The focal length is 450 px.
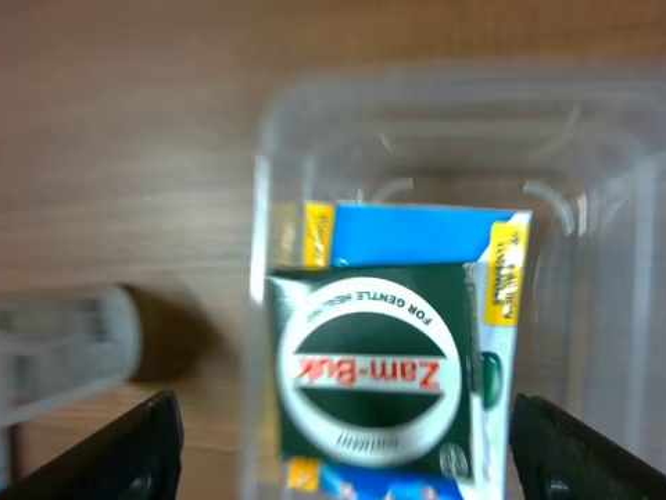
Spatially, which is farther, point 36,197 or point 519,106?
point 36,197

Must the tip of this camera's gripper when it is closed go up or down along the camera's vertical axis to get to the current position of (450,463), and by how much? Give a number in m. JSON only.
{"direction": "down", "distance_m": 0.029}

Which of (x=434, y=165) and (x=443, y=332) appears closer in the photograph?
(x=443, y=332)

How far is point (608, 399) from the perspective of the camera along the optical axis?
206mm

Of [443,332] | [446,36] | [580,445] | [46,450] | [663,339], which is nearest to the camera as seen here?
[580,445]

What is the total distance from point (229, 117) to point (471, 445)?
0.707 ft

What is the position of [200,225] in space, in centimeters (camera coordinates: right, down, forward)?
(-7.8, -1.4, 27.1)

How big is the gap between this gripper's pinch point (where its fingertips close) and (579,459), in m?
0.04

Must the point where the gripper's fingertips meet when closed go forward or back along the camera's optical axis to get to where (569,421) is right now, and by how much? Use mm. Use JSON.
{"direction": "back", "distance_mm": 20}

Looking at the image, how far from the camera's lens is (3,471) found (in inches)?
12.22

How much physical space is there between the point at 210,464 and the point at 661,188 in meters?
0.28

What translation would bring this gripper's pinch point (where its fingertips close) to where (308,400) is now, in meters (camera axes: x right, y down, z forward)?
(-0.013, 0.014, 0.050)

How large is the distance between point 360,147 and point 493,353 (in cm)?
13.5

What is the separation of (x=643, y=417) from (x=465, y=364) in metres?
0.14

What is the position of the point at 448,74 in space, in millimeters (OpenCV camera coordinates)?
(60, -91, 229)

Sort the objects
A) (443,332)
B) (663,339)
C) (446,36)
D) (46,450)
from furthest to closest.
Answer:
(46,450)
(446,36)
(663,339)
(443,332)

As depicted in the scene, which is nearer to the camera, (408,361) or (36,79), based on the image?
(408,361)

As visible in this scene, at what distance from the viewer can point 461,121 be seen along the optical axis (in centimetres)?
22.7

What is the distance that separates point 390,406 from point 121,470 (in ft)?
0.27

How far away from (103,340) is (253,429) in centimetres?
9.6

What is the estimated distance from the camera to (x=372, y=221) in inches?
6.53

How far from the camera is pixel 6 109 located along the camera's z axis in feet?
1.03

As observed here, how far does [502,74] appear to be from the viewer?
0.22 meters

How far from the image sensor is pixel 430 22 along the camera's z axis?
0.762 ft

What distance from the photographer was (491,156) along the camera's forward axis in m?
0.22

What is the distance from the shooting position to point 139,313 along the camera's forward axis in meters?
0.28

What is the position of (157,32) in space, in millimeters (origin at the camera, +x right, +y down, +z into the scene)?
(-107, -133, 280)
